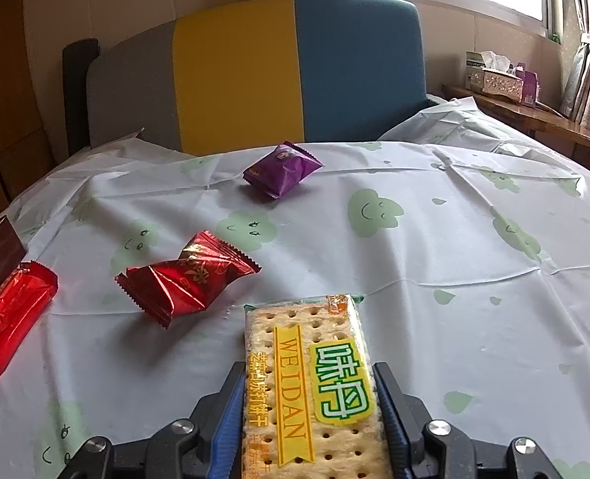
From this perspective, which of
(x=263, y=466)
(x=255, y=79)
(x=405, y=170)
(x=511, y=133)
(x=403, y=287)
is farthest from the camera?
(x=255, y=79)

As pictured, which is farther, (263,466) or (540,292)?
(540,292)

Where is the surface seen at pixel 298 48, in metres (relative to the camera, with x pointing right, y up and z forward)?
(0.005, 0.564, 0.757)

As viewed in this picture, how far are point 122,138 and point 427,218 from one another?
36.94 inches

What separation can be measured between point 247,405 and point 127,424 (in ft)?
0.22

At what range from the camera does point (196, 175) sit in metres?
0.33

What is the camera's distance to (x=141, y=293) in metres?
0.14

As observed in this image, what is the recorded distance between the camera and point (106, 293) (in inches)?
7.13

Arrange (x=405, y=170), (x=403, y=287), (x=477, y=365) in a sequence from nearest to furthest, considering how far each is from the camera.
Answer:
(x=477, y=365), (x=403, y=287), (x=405, y=170)

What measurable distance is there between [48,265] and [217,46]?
2.669ft

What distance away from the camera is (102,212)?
27.4cm

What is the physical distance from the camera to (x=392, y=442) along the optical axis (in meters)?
0.07

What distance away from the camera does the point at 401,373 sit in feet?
0.39

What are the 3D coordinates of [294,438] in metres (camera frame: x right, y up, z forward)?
(-0.001, -0.063, 0.081)

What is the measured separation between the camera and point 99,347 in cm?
14.3

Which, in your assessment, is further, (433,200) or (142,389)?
(433,200)

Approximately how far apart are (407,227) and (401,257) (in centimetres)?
3.7

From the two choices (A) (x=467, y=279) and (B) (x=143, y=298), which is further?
(A) (x=467, y=279)

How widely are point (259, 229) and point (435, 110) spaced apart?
70.6cm

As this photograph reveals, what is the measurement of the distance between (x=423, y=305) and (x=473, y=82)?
1.12 m

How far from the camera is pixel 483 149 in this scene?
0.48 m

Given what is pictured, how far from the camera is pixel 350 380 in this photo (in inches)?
3.83

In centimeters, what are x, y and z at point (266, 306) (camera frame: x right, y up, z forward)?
(-1.3, -3.0, 13.5)
